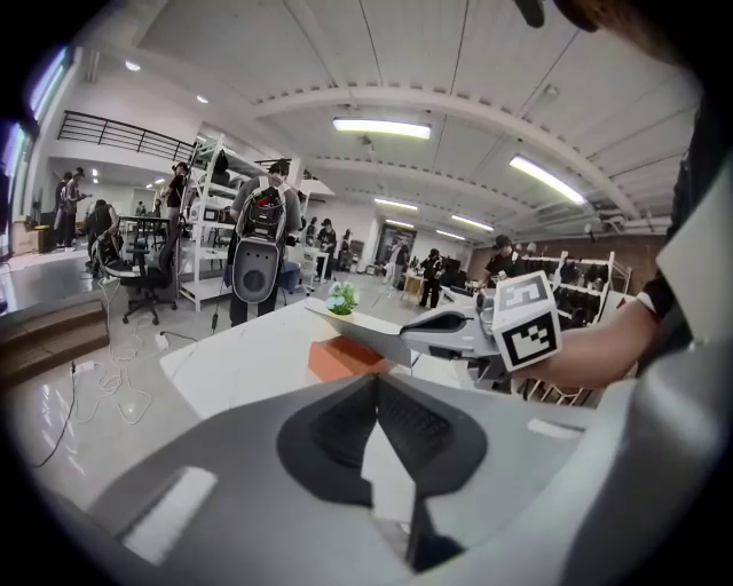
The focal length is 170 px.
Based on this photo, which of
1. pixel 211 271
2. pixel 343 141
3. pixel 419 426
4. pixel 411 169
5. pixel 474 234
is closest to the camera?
pixel 419 426

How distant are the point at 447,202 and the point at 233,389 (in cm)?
530.6

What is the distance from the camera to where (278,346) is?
17.39 inches

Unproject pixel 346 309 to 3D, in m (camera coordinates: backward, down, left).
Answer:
(-0.568, 0.061, 0.076)

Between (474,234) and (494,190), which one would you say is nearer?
(494,190)

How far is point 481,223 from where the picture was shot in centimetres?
404.2

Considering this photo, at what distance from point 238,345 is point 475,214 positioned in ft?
18.96

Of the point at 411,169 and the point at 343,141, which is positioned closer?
the point at 343,141

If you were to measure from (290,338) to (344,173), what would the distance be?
464.1cm

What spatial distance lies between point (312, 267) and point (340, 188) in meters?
3.15

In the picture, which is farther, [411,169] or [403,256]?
[403,256]

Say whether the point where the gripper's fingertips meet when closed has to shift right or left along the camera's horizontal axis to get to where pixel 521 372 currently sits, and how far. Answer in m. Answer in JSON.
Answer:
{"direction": "right", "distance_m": 0.166}

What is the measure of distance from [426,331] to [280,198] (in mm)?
1341

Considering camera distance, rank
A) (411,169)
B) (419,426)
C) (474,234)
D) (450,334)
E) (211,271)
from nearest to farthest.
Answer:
(419,426), (450,334), (211,271), (411,169), (474,234)

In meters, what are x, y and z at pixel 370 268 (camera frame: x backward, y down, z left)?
(-5.532, -0.748, -0.042)

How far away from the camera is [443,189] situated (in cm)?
352.2

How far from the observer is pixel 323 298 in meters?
3.12

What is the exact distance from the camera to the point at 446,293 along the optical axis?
7.957 ft

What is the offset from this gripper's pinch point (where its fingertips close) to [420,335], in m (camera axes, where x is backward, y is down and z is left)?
(-0.108, 0.005, -0.060)

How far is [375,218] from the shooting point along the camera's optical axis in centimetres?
512.4

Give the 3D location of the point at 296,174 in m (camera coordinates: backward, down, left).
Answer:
(-3.035, -2.446, 1.526)

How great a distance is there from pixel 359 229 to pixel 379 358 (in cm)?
529.1

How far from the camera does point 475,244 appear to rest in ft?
16.11

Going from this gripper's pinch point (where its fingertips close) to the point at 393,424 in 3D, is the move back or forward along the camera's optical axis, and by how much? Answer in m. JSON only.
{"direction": "back", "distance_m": 0.022}

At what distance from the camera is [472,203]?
12.143ft

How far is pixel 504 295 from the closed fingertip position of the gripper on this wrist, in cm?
16.2

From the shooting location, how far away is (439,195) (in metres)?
3.93
